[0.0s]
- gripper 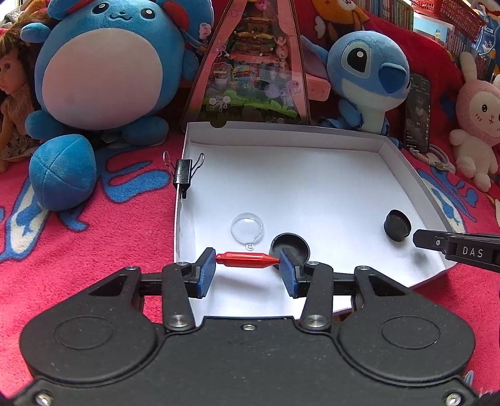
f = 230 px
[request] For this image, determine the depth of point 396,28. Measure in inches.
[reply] 11.8
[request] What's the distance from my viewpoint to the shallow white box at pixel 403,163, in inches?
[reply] 11.3
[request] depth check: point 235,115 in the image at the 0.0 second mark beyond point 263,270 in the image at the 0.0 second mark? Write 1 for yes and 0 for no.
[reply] 1
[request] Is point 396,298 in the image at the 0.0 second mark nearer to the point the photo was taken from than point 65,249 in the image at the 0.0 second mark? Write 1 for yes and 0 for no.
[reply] 1
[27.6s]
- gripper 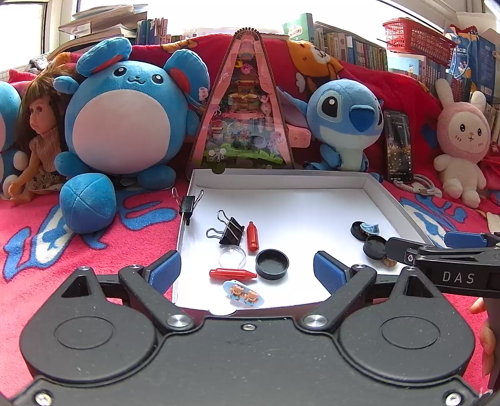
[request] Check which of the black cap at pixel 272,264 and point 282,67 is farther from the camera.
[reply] point 282,67
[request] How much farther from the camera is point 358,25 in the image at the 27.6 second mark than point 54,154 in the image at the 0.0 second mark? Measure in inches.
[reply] 12.7
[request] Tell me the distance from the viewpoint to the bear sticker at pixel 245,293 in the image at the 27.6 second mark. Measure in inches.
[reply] 7.6
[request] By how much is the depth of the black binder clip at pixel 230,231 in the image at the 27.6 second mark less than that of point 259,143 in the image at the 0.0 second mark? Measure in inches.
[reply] 1.6
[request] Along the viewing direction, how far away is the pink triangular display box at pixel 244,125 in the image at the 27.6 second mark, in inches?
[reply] 13.8
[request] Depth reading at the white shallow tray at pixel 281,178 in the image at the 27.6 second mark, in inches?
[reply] 14.3
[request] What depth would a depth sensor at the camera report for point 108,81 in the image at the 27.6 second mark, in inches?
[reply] 9.9
